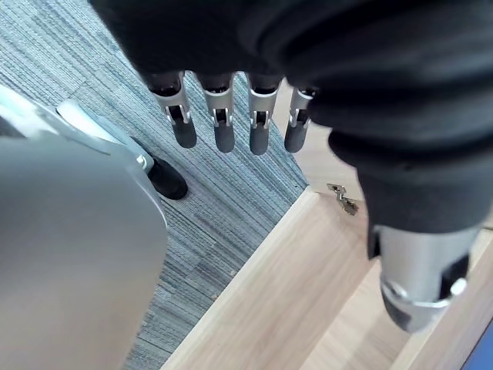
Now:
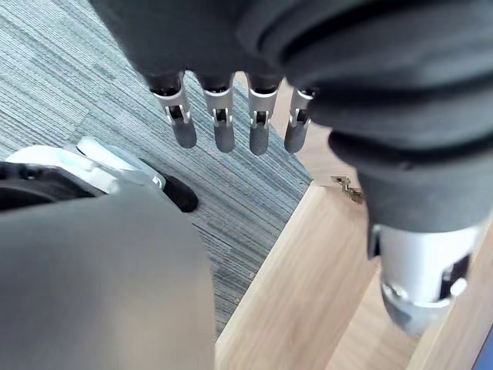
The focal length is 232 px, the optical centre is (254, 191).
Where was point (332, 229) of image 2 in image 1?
[320, 237]
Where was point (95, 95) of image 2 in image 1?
[94, 65]
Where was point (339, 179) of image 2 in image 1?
[335, 187]
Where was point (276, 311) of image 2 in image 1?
[252, 312]
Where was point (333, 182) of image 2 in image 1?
[329, 189]
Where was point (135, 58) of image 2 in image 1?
on the gripper
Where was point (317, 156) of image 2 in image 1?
[315, 160]
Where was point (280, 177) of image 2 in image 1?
[276, 177]
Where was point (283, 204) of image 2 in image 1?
[275, 205]
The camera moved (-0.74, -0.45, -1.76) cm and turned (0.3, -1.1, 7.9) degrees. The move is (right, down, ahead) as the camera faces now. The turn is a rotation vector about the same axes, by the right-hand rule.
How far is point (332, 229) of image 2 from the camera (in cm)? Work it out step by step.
Same point in image 1: (320, 237)
Lens distortion: small
Without the rotation = (320, 237) rotated by (-0.3, 1.1, -7.9) degrees = (331, 229)
Parallax in x = 331 - 332 = -1 px, too small to triangulate
Depth ~ 70.6 cm
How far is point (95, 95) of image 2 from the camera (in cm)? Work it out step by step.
Same point in image 1: (94, 65)
Lens distortion: small
Without the rotation = (94, 65) rotated by (-0.3, 1.1, -7.9) degrees = (86, 91)
Parallax in x = 86 - 95 = -9 px, too small to triangulate
Depth ~ 52.0 cm
